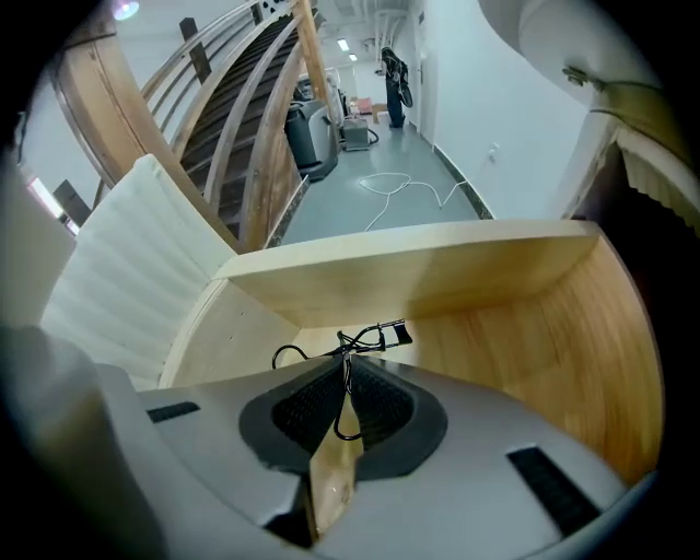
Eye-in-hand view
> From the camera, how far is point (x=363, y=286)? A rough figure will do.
The z-distance from the camera to point (x=363, y=286) is 0.10m.
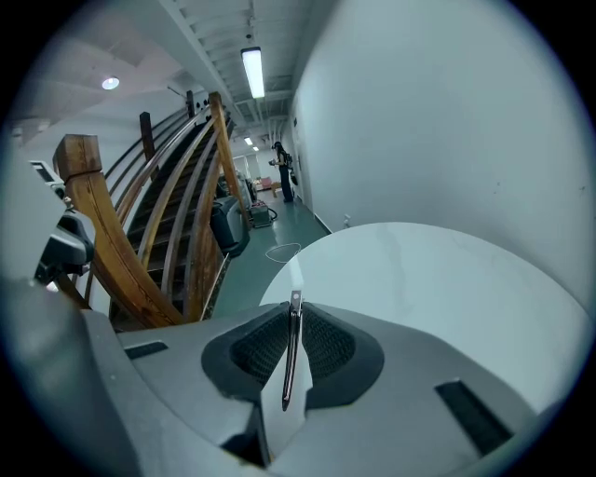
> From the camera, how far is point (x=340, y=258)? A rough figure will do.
The z-distance from the camera to point (x=340, y=258) is 0.28m.
